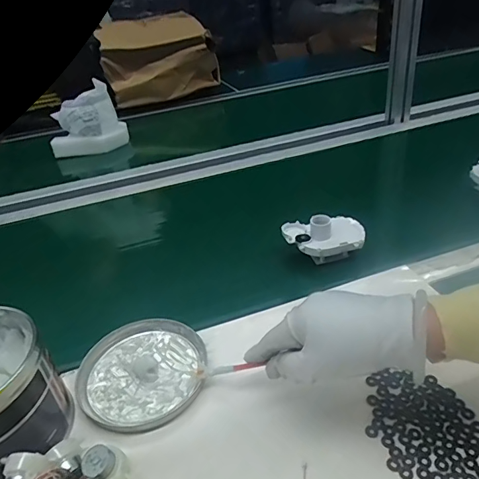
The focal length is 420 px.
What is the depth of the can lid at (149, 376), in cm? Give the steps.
Opposite edges: (75, 382), (204, 382)
Actual size ≈ 13.4 cm
Size in the image = 204 - 75 = 129 px
Depth = focal length · actual size / size in the image = 420 · 13.4 / 129 = 43.6 cm
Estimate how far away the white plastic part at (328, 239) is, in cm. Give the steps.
Opposite edges: (287, 243), (361, 224)
Actual size ≈ 10.3 cm
Size in the image = √((361 - 287)² + (243 - 224)²) = 76 px
Depth = focal length · actual size / size in the image = 420 · 10.3 / 76 = 56.9 cm
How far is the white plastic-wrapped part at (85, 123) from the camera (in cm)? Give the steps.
Opposite edges: (93, 78), (92, 155)
Actual size ≈ 18.0 cm
Size in the image = √((93 - 92)² + (155 - 78)²) = 77 px
Depth = focal length · actual size / size in the image = 420 · 18.0 / 77 = 98.2 cm
